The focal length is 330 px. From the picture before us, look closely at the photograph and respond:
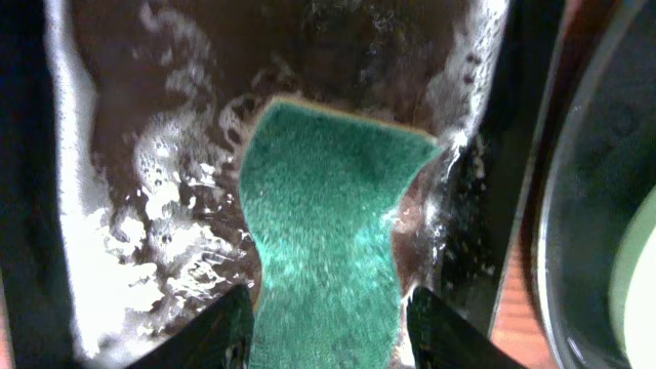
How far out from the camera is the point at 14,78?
115 millimetres

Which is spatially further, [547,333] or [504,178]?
[547,333]

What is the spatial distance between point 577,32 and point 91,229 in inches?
9.09

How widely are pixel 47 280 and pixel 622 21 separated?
10.35 inches

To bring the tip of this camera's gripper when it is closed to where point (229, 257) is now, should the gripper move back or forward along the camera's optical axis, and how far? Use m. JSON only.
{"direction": "forward", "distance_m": 0.057}

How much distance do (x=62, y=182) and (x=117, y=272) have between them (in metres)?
0.045

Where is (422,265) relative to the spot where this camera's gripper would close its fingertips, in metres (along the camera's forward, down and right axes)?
(0.065, 0.005, 0.045)

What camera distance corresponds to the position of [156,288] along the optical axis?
15.4 centimetres

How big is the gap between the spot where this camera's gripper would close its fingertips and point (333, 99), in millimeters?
82

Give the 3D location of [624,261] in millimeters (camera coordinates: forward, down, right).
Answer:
(170, 40, 151)

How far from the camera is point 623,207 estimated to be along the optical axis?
16.5 centimetres

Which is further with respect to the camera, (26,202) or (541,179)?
(541,179)

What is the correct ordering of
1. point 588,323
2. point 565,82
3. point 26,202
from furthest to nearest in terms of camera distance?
1. point 588,323
2. point 565,82
3. point 26,202

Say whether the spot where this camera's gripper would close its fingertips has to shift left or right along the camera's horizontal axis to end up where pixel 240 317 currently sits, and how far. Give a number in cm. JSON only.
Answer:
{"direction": "left", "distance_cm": 2.2}

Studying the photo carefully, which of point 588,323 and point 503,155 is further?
point 588,323

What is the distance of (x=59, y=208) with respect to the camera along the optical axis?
13.8 centimetres

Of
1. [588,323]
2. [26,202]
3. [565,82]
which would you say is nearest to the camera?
[26,202]

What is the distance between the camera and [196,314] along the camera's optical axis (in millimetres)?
158

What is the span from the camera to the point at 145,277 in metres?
0.152

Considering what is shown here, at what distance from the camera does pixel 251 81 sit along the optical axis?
0.136 meters

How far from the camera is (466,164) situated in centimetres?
15.0

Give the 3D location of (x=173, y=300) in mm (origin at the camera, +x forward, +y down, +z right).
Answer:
(156, 55, -74)

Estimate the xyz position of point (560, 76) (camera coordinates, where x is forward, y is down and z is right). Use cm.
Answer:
(15.0, -4.9, 10.4)

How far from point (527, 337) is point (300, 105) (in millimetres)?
180

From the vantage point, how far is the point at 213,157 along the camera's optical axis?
0.464ft

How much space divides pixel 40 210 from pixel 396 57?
0.156 metres

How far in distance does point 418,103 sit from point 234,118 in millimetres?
78
